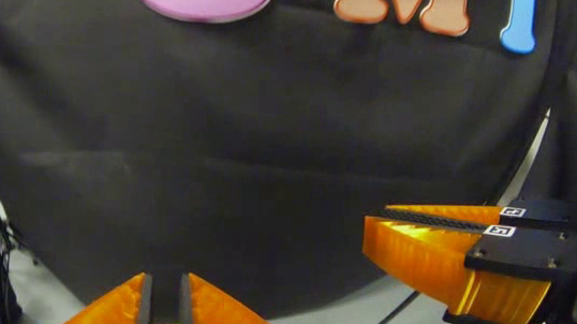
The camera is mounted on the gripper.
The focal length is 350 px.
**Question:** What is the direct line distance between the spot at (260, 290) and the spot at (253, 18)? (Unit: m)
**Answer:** 0.748 meters.

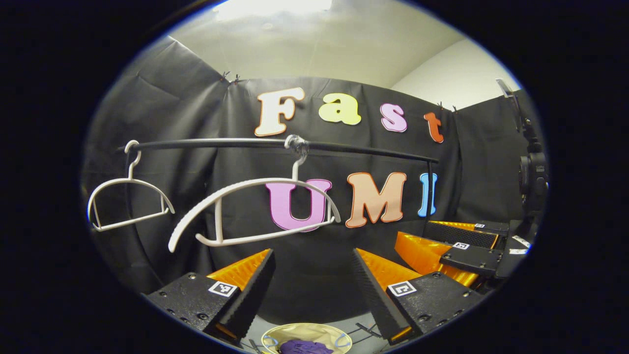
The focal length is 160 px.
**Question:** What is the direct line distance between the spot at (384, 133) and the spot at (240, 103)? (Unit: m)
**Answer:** 0.831 meters.

